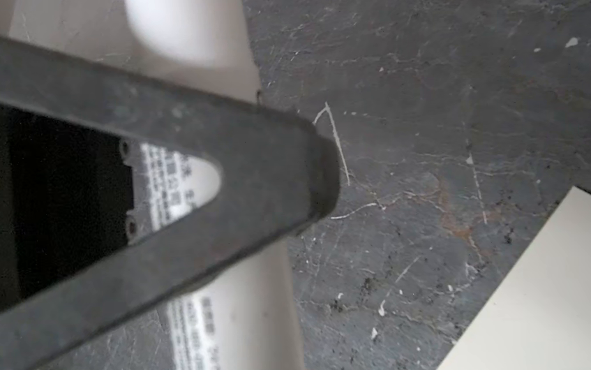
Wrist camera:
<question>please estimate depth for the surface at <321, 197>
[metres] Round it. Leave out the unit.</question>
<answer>0.07</answer>
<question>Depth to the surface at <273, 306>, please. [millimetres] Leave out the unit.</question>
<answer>84</answer>
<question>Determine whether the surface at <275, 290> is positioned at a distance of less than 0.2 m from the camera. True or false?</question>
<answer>True</answer>
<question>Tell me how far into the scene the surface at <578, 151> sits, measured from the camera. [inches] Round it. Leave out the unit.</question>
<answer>10</answer>
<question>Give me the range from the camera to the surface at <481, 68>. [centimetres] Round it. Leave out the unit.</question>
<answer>29</answer>
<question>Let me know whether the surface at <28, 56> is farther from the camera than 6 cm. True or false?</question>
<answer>True</answer>
